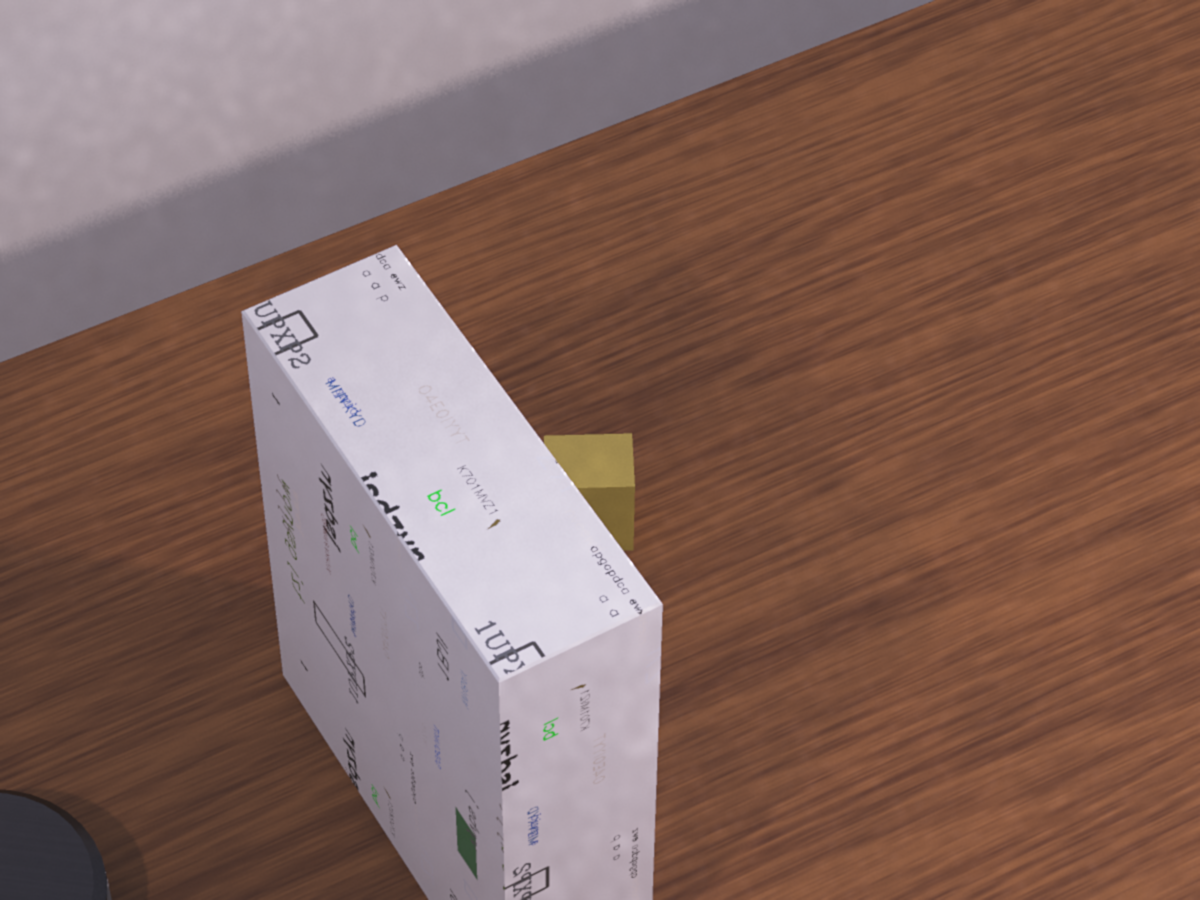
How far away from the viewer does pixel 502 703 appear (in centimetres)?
101.4

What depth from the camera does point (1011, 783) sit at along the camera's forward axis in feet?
4.01

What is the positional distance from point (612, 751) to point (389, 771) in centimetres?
12.4

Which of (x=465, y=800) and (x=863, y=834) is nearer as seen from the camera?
(x=465, y=800)

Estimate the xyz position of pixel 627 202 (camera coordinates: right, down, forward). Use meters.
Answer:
(0.011, -0.099, 1.393)

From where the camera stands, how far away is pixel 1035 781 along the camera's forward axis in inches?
48.16

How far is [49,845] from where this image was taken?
3.817 feet

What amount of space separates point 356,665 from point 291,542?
0.155ft

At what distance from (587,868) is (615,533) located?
0.19 meters

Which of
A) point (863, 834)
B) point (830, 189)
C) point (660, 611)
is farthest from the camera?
point (830, 189)

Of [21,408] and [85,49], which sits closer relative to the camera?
[21,408]

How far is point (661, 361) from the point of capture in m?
1.34

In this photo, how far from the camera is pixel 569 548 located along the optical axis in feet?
3.39

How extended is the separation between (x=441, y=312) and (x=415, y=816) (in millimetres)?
179

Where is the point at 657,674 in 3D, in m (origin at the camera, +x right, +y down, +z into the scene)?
(0.017, 0.068, 1.050)

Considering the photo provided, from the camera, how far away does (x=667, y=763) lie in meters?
1.23

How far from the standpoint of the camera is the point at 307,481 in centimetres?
110.5

